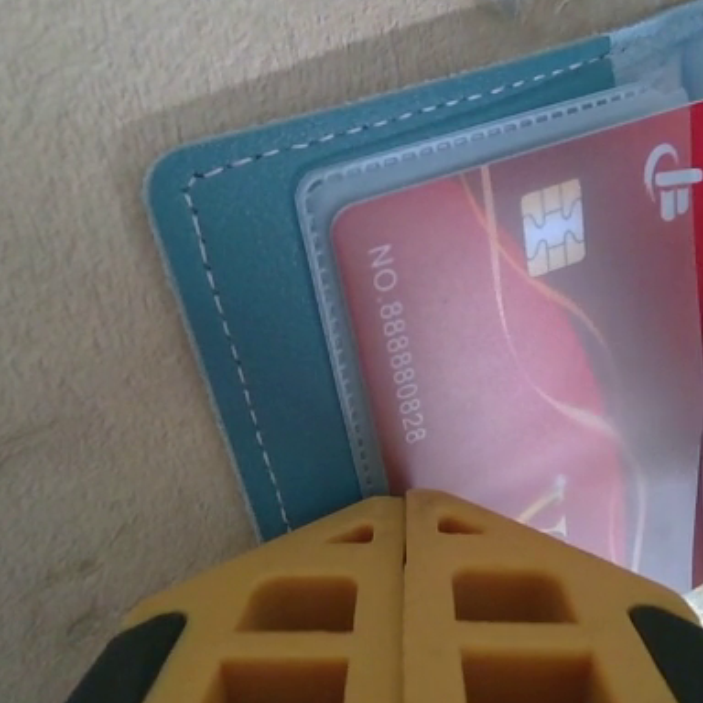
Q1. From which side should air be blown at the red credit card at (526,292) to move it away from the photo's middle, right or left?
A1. left

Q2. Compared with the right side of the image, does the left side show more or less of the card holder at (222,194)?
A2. more

